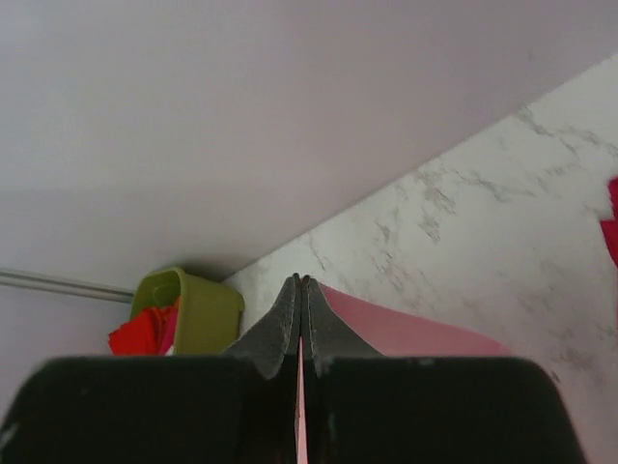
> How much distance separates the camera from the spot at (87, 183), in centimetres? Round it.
Roughly 58 cm from the viewpoint.
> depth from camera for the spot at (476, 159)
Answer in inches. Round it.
Around 22 in.
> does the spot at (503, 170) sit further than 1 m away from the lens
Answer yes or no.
no
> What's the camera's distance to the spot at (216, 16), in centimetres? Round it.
I'd estimate 37 cm.
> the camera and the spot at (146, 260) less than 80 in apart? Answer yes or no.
yes
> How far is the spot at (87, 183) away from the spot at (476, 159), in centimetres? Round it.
It comes to 59 cm.
